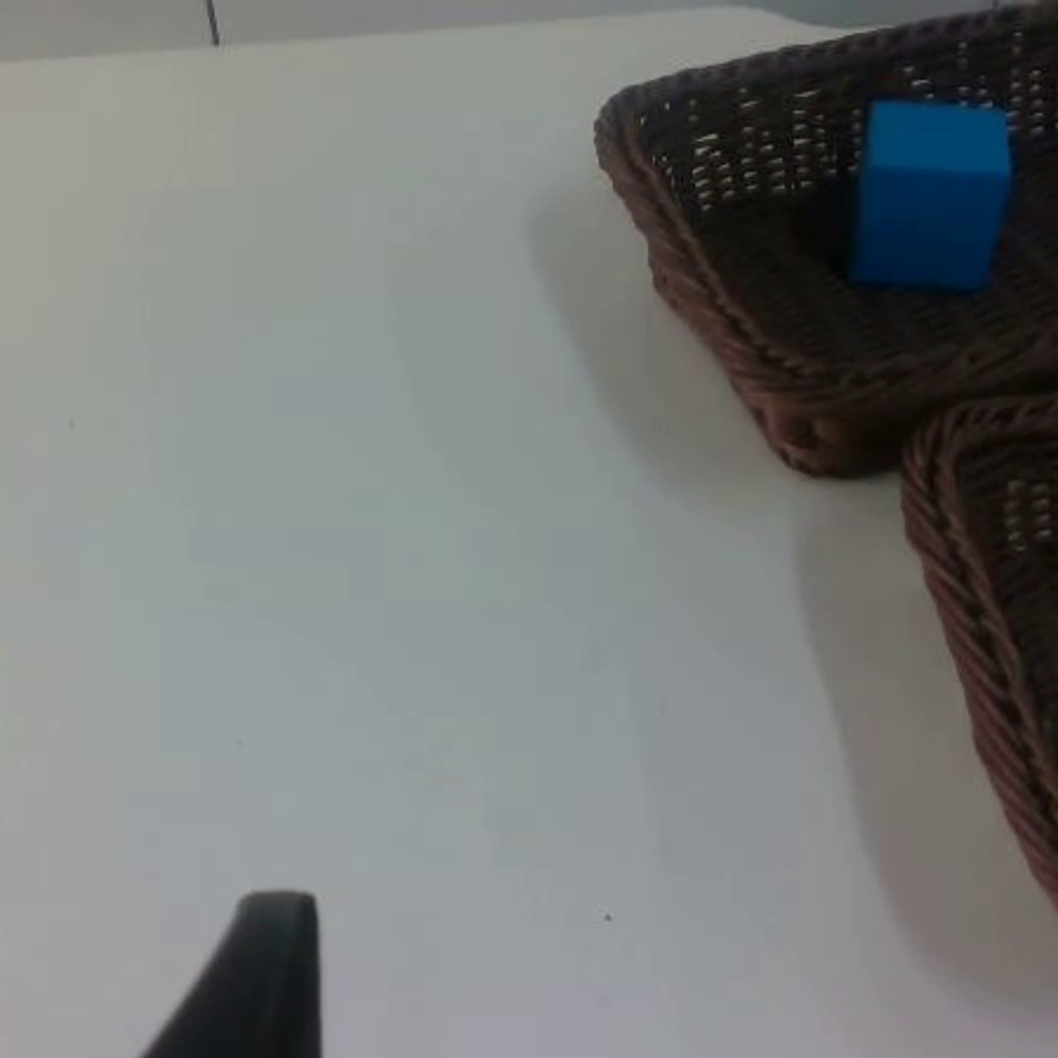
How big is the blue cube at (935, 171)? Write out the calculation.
Real size ≈ 6.7 cm
Endpoints: (924, 286), (942, 103)
Size in the image = sqrt((942 - 924)^2 + (286 - 103)^2) = 184 px
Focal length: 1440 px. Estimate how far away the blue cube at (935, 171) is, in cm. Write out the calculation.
Distance = focal length * real size / size in the image = 1440 * 6.7 / 184 = 52.4 cm
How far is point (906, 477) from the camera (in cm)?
44.4
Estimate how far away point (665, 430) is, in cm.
54.7
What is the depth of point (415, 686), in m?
0.48
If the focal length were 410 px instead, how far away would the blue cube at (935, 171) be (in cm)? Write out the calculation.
Distance = focal length * real size / size in the image = 410 * 6.7 / 184 = 14.9 cm
